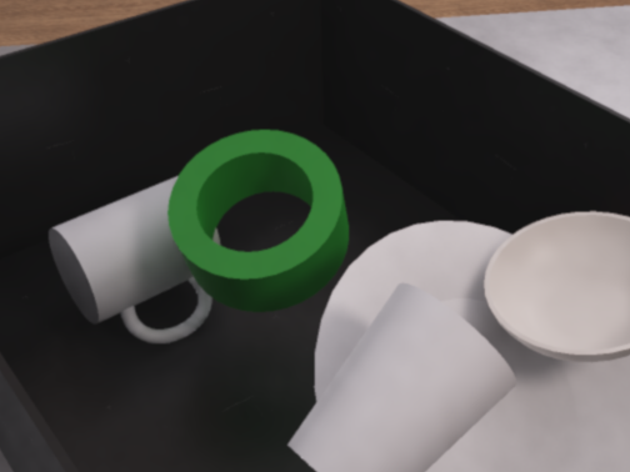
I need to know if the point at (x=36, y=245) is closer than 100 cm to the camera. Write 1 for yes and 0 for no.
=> 1
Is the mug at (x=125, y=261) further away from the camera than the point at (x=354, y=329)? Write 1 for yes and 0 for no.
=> 1
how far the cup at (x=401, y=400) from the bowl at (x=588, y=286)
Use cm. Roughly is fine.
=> 20 cm
